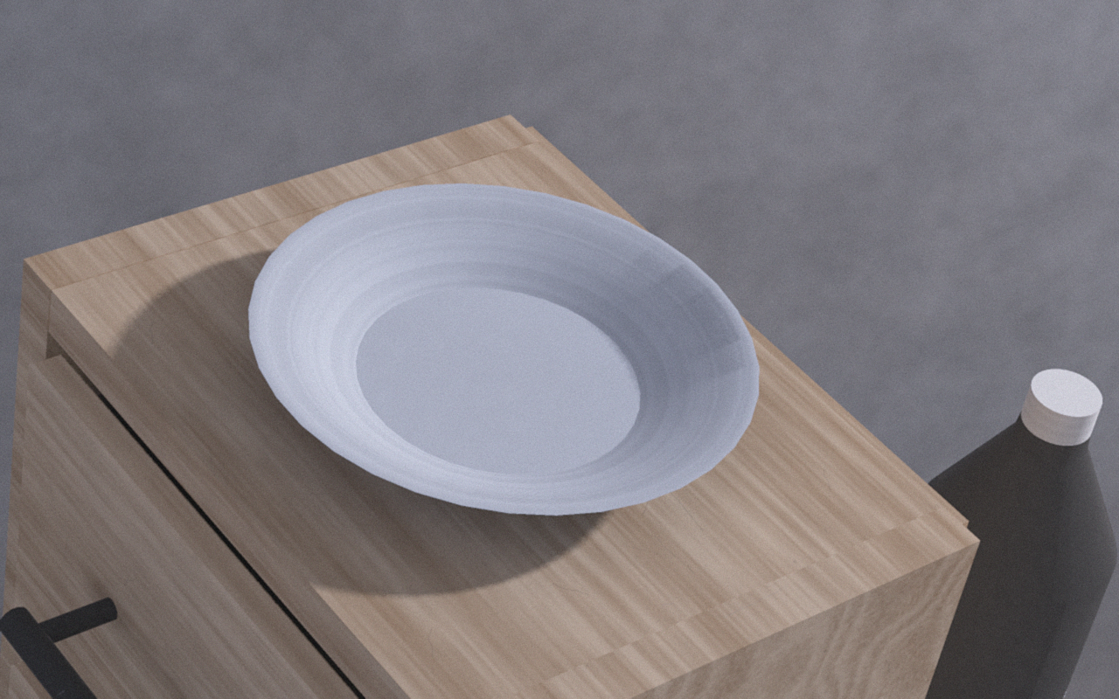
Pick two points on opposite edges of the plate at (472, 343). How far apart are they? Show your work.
Physical size: about 16.3 cm
Edge pixels: (249, 307), (758, 391)
Size in pixels = sqrt((758 - 249)^2 + (391 - 307)^2) = 516 px
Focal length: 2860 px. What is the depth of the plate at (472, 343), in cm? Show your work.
Depth = focal length * physical size / size in pixels = 2860 * 16.3 / 516 = 90.3 cm
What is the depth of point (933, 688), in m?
1.235
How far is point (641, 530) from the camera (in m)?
0.880
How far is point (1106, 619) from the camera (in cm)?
186.4
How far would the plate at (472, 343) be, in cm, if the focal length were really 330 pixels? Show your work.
Depth = focal length * physical size / size in pixels = 330 * 16.3 / 516 = 10.4 cm
